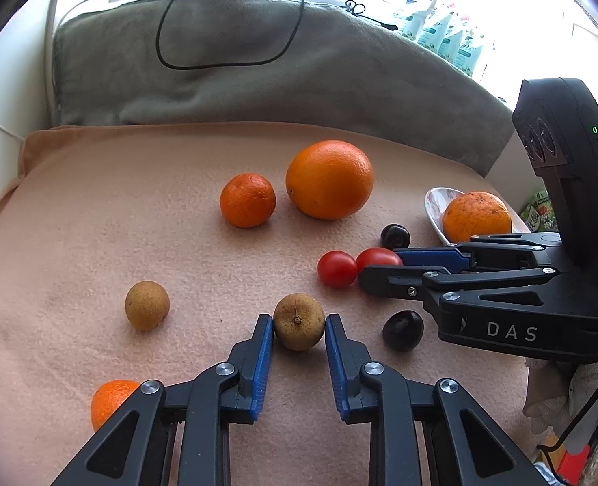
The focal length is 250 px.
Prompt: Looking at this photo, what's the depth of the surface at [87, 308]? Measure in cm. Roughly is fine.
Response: It's 10 centimeters away.

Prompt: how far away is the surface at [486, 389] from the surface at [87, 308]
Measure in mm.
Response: Approximately 264 millimeters.

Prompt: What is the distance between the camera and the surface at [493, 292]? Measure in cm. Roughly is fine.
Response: That's 7 centimeters.

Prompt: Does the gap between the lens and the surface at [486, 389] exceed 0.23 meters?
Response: no

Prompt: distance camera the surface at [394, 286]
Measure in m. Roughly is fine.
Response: The camera is 0.12 meters from the surface at [394, 286].

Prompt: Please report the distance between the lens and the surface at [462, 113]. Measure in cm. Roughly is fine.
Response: The depth is 33 centimeters.

